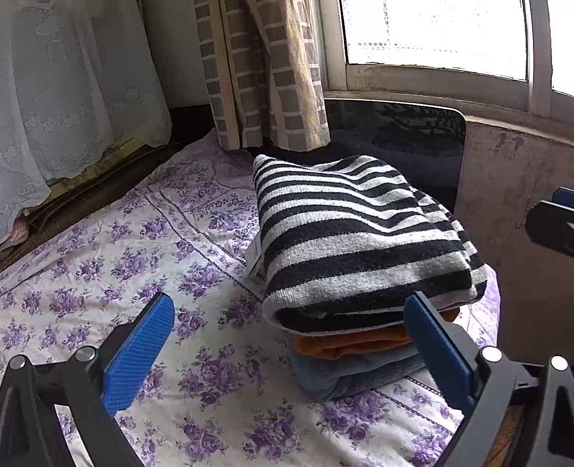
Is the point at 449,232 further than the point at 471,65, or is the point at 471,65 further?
the point at 471,65

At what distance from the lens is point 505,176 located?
0.45 metres

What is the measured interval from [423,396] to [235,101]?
0.60 m

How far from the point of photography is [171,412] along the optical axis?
243mm

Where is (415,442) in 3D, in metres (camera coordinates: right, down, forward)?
(0.119, 0.199, 0.189)

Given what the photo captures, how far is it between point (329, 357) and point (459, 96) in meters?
0.63

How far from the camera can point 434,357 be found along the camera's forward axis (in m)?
0.08

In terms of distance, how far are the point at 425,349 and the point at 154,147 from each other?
2.887ft

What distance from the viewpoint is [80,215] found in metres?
0.61

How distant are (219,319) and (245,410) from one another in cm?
13.4

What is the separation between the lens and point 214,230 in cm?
50.7

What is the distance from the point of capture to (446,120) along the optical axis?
464mm

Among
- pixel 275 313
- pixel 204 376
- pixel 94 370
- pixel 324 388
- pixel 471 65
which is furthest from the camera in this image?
pixel 471 65

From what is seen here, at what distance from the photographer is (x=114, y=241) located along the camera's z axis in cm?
47.4

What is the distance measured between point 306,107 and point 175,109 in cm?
55.6

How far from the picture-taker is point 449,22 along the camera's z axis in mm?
434

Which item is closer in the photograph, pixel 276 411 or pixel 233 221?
pixel 276 411

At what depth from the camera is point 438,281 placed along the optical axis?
18.2 centimetres

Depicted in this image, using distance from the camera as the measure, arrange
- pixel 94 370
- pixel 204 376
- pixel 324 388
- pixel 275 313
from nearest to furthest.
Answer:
pixel 94 370 < pixel 275 313 < pixel 324 388 < pixel 204 376

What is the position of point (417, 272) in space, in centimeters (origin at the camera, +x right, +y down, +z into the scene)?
(9.2, 2.8, 18.4)

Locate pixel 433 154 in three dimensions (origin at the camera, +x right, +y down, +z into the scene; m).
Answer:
(0.312, -0.164, 0.523)

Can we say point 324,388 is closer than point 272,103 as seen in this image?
Yes

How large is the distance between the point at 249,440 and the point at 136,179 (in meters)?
0.74
